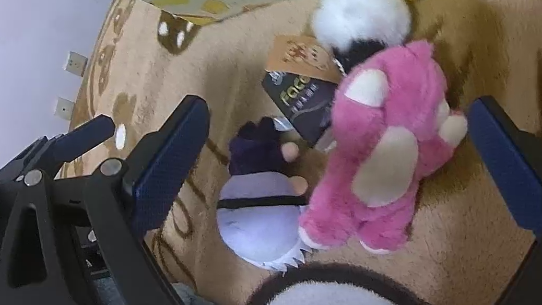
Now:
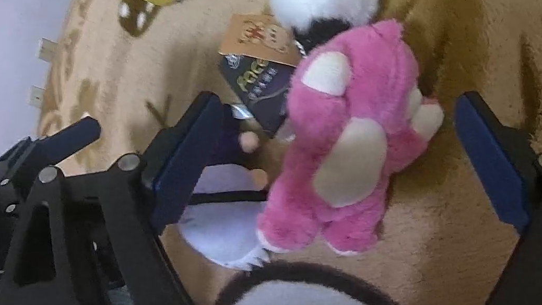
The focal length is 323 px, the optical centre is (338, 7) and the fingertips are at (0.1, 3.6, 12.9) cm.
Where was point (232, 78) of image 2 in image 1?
[274, 93]
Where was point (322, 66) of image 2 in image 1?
[364, 81]
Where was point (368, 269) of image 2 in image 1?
[397, 267]
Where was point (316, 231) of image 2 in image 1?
[353, 229]
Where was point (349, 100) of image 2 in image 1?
[387, 111]
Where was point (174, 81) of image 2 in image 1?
[214, 96]
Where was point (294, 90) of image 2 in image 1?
[338, 102]
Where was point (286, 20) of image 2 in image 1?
[327, 41]
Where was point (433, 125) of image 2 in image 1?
[458, 134]
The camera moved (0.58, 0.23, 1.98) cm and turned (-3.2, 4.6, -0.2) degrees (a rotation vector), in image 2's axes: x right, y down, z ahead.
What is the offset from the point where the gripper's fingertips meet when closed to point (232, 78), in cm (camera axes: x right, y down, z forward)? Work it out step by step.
In image 1: (274, 93)
Lens distortion: too large to triangulate
Depth by eye ≈ 19.2 cm
Right of the camera ≈ -6.7 cm
Down from the camera ≈ 4.5 cm
Offset = (right, down, depth) - fingertips = (-6.7, 4.5, 19.2) - (0.1, 3.6, 12.9) = (-6.8, 0.9, 6.3) cm
Between the fingers? no
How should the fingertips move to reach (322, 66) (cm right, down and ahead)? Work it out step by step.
In image 1: (364, 81)
Lens distortion: small
Corrected for the turn = (364, 81) rotated by (3.2, -4.6, 0.2) degrees = (338, 62)
Parallax in x = 338 - 322 = 16 px
Pixels from centre = 338 - 338 = 0 px
Depth = (focal length * move right - pixels from centre * move ahead) / parallax = (323 * 0.58 - 0 * 1.98) / 16 = (187.34 - 0) / 16 = 187.34 / 16 = 11.7 cm
Right of the camera = (x - centre x) * depth / focal length = (322 - 338) * 11.7 / 323 = -0.6 cm
Down from the camera = (y - centre y) * depth / focal length = (66 - 7) * 11.7 / 323 = 2.1 cm
Offset = (right, down, depth) - fingertips = (-0.6, 2.1, 11.7) - (0.1, 3.6, 12.9) = (-0.7, -1.5, -1.2) cm
Between the fingers? maybe
